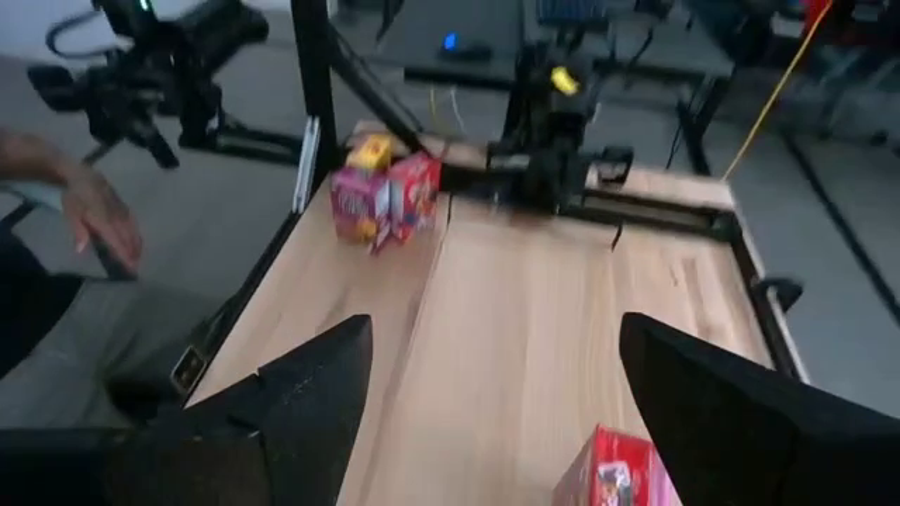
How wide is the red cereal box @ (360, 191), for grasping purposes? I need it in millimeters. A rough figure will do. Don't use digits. Eighty-two millimetres.
